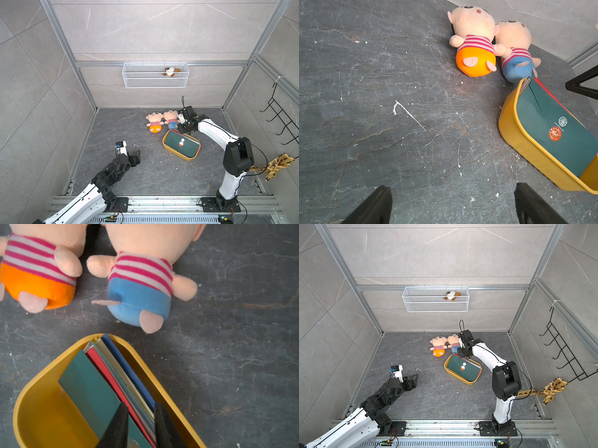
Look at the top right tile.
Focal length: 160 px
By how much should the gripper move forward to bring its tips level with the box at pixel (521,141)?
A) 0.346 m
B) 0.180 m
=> B) 0.180 m
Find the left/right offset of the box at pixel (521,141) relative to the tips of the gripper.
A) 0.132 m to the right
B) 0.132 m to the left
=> A) 0.132 m to the right
